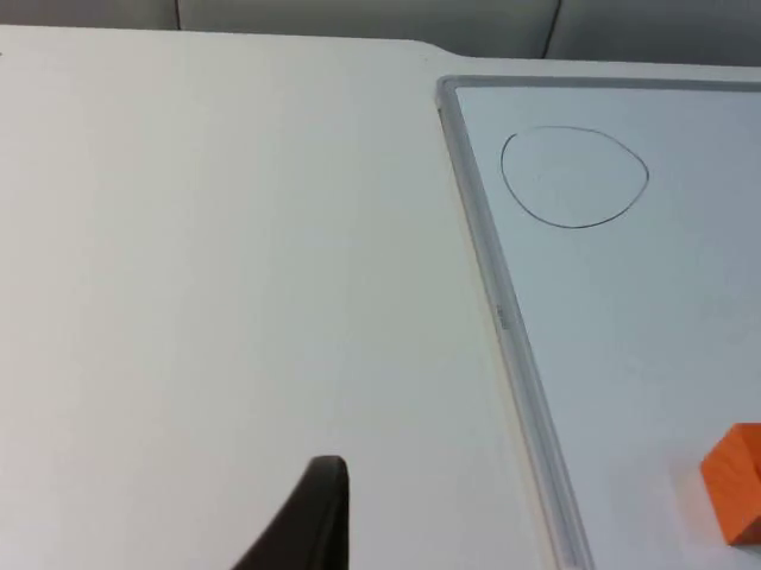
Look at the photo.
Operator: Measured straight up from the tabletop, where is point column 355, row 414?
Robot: It's 0 cm up.
